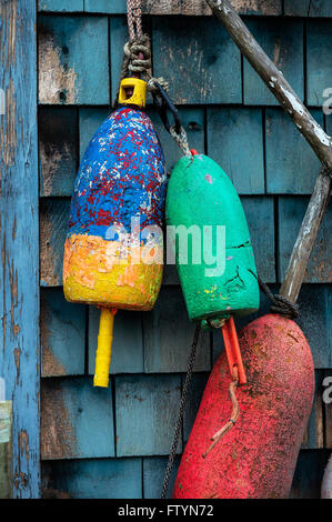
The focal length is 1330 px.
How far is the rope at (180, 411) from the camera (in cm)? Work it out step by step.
Edges: (199, 323), (163, 498)
Actual span ~ 25.1 cm
Span in pixels = sqrt((199 - 163)**2 + (498 - 323)**2) = 179 px
Distance = focal length * actual span / span in pixels = 1330 * 25.1 / 179 = 186.5 cm
